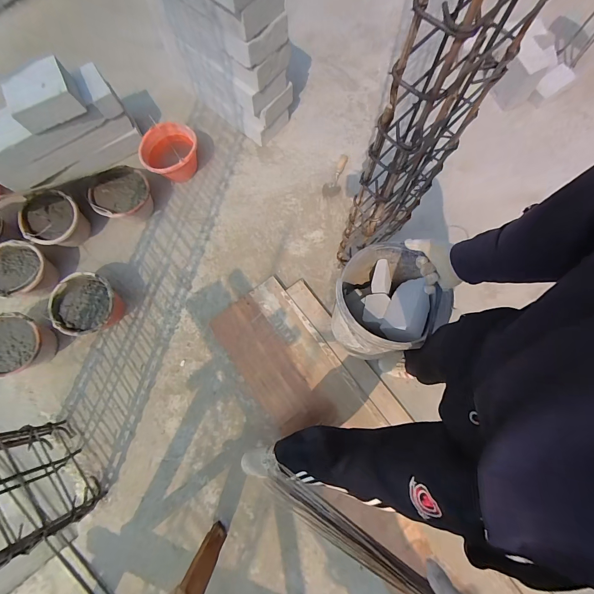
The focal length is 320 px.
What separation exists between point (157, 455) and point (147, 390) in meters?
0.236

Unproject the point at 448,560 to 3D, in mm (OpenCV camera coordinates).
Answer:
(488, 850, 1069)

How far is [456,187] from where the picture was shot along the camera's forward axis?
137.0 cm

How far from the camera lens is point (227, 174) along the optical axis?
143.0 cm

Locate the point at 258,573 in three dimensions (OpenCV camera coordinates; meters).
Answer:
(-0.130, 0.921, 1.079)

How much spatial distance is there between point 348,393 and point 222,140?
1.274 m

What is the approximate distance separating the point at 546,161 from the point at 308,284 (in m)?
1.171

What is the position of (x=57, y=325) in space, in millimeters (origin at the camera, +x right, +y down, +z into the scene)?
(-890, 103, 1139)

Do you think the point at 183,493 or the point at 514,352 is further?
the point at 183,493

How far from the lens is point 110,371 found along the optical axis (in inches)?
48.16

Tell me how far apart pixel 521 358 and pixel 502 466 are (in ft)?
0.424

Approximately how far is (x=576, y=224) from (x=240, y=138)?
1429 millimetres

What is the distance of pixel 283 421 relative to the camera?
115.5 centimetres

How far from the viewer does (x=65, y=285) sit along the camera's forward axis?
3.815ft

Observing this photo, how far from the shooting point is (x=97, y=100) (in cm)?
119.9

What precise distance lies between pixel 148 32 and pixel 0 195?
100.6 cm

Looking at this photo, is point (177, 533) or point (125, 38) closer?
point (177, 533)

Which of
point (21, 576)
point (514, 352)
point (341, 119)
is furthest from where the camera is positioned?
point (341, 119)

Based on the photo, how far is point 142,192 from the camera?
50.36 inches

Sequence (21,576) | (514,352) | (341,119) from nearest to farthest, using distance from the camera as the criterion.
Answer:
(514,352), (21,576), (341,119)

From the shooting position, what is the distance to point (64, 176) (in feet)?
4.615

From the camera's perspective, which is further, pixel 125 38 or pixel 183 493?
pixel 125 38

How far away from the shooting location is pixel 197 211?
1.398 meters
